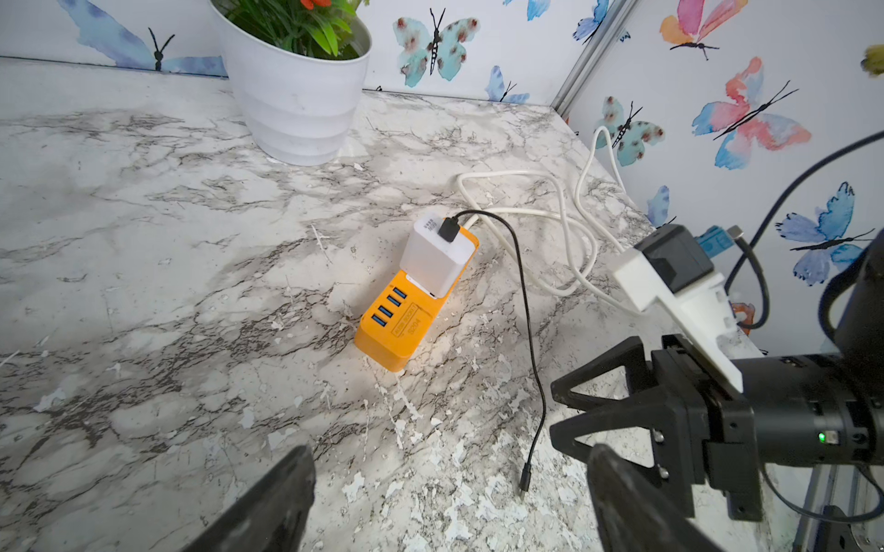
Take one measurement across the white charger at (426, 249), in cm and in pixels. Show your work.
Real size ≈ 5.1 cm
Endpoints: (408, 237), (461, 272)
Apparent size = √((461 - 408)² + (272 - 237)²) = 64 px
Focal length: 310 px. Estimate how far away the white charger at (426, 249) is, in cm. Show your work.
Depth = focal length × real size / apparent size = 310 × 5.1 / 64 = 24.7 cm
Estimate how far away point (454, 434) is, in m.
0.255
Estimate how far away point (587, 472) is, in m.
0.082
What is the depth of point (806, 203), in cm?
47.2
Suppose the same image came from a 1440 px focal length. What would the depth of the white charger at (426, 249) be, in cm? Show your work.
Depth = focal length × real size / apparent size = 1440 × 5.1 / 64 = 114.7 cm
